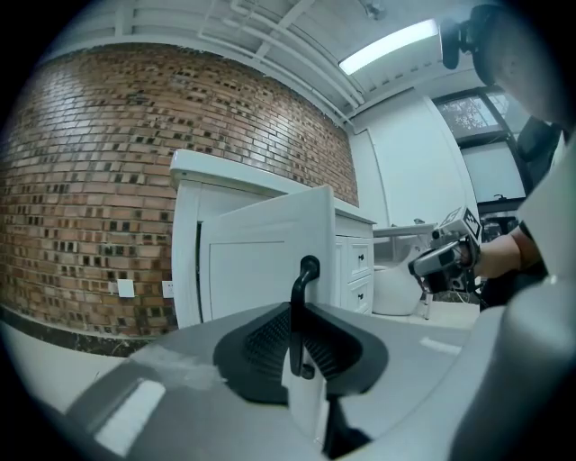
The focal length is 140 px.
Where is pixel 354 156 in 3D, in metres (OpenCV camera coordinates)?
(1.151, -1.372, 2.138)

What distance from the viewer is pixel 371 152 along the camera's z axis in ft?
6.196

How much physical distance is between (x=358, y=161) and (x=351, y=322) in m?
2.640

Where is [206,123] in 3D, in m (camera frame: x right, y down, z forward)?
(-0.520, -0.672, 0.629)

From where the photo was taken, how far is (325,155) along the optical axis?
1488mm

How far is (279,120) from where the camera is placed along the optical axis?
1.042 m

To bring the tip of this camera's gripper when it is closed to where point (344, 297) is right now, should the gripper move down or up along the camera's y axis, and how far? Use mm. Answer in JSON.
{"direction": "down", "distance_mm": 264}

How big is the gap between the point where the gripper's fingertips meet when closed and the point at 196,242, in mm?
265

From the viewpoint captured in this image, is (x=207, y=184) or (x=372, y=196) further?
(x=372, y=196)

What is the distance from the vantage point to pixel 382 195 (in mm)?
1739

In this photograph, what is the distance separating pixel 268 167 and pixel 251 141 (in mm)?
225

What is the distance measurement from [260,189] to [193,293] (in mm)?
299

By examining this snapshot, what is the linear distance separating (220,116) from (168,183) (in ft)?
1.872

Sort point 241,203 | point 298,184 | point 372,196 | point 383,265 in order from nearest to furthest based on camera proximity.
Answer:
point 241,203 → point 298,184 → point 383,265 → point 372,196

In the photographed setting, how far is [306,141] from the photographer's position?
1.273 meters

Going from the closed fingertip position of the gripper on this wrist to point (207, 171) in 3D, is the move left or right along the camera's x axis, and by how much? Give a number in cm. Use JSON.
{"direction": "left", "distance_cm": 18.9}

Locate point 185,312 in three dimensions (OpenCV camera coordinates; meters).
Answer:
(-0.226, 0.176, 0.224)

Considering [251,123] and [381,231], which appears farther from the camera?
[381,231]

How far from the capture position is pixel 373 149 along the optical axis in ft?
6.104

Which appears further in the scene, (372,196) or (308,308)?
(372,196)

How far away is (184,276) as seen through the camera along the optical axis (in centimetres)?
23.7

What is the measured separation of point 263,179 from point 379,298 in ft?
3.816

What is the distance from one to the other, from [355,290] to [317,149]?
1.445m

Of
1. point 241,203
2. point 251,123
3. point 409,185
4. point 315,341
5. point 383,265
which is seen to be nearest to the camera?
point 315,341

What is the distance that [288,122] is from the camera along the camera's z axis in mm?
1121

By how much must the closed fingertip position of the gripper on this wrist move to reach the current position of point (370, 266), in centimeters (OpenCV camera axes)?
(52.8, 17.6, 71.1)

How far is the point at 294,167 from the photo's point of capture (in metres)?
1.099
